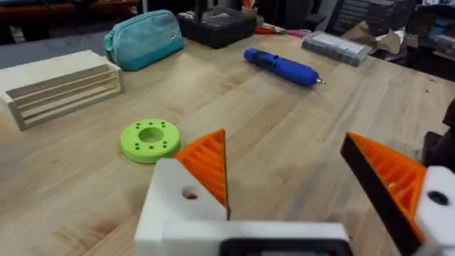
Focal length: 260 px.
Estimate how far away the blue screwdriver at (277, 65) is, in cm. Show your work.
Real size: about 21.8 cm
Opposite edges: (244, 54), (324, 82)
Size in the image = sqrt((324 - 244)^2 + (82 - 54)^2) = 85 px
Distance = focal length * real size / size in the image = 260 * 21.8 / 85 = 66.7 cm
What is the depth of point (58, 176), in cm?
34.2
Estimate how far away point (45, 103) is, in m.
0.423
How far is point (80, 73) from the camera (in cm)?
46.3
